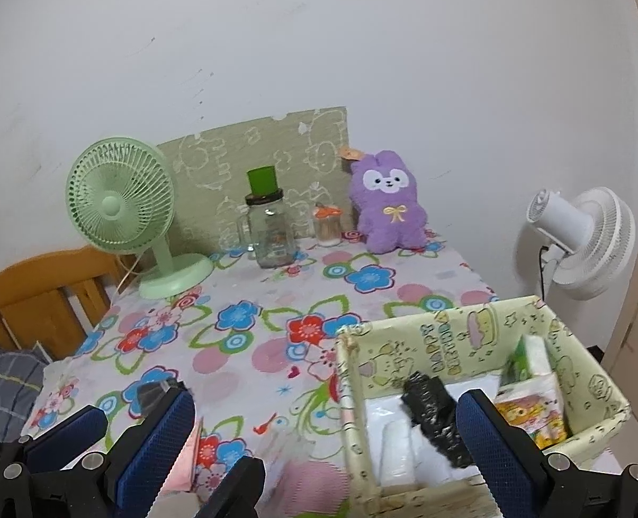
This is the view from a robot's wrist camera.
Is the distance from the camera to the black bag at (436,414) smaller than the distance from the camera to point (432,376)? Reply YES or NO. YES
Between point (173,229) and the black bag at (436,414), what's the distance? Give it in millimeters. About 687mm
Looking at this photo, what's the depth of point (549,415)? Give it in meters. About 0.166m
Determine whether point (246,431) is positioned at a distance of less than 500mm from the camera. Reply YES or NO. YES
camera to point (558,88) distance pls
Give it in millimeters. About 595mm
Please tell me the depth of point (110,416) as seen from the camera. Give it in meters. About 0.312m
